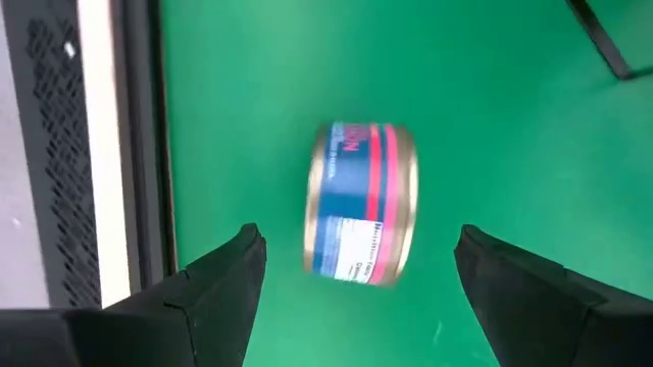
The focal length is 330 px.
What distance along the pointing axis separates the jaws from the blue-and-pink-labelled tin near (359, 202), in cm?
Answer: 3.1 centimeters
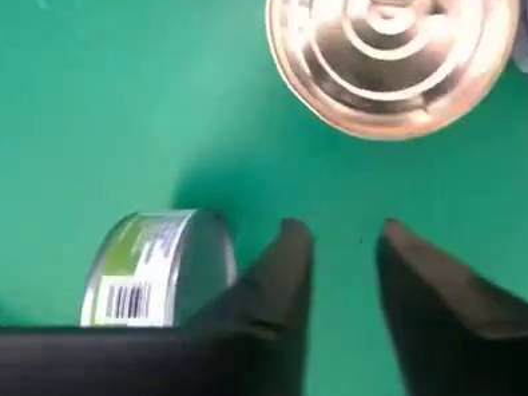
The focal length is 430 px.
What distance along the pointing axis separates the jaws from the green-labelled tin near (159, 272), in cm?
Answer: 2.1 centimeters
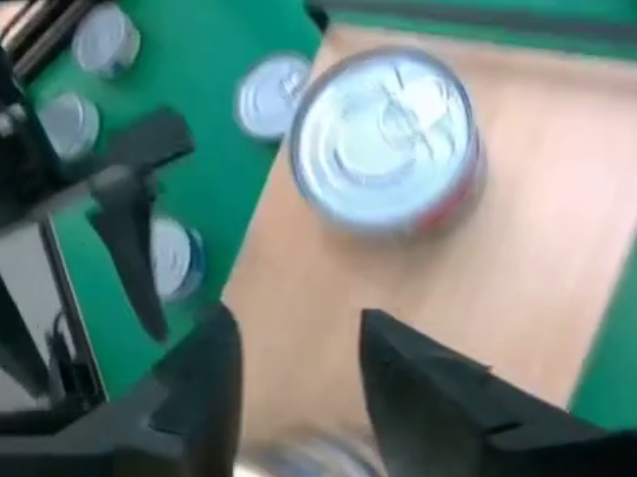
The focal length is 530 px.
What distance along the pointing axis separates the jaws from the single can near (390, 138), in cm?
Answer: 14.4 centimeters
